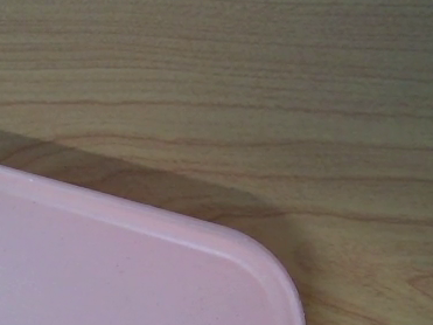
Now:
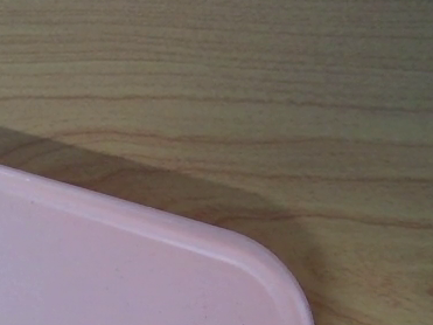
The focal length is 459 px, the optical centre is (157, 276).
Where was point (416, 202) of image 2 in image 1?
[395, 200]
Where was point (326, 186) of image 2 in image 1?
[312, 185]
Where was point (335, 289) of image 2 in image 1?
[322, 280]
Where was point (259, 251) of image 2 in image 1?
[252, 246]
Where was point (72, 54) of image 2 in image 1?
[72, 61]
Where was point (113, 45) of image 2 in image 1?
[112, 53]
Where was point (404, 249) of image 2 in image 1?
[385, 243]
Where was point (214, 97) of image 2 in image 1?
[207, 103]
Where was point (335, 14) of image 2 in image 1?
[319, 27]
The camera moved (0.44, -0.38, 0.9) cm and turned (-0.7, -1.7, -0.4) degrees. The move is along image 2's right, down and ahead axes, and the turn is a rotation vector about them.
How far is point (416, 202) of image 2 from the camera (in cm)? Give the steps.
Same point in image 1: (395, 200)
Lens distortion: small
Corrected for the turn = (395, 200) rotated by (0.7, 1.7, 0.4) degrees = (414, 195)
Parallax in y = 195 - 202 = -7 px, too small to triangulate
Depth ≈ 13.0 cm
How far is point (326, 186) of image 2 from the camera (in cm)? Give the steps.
Same point in image 1: (312, 185)
Lens distortion: small
Corrected for the turn = (312, 185) rotated by (0.7, 1.7, 0.4) degrees = (328, 179)
Parallax in y = 179 - 186 = -7 px, too small to triangulate
Depth ≈ 13.9 cm
